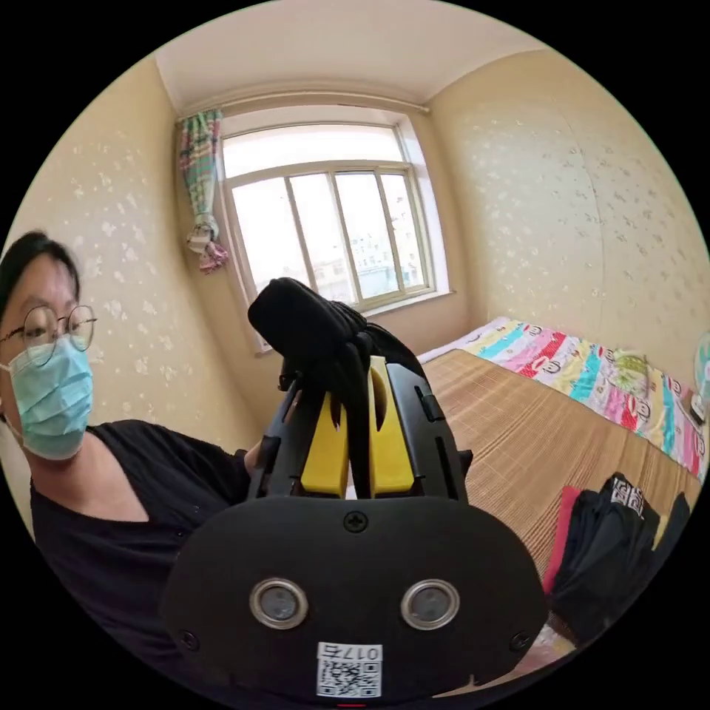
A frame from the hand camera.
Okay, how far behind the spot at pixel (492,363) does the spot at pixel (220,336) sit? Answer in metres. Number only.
0.21
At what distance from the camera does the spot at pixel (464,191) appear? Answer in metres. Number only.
1.43
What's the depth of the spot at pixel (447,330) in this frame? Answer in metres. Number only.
1.97
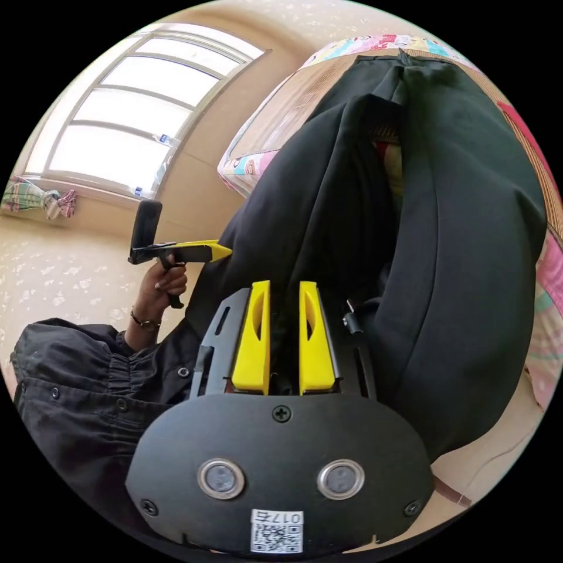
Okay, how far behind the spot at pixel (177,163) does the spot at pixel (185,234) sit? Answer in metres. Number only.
0.38
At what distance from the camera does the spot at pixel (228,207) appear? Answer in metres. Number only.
1.30
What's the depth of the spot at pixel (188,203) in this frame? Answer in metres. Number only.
1.12
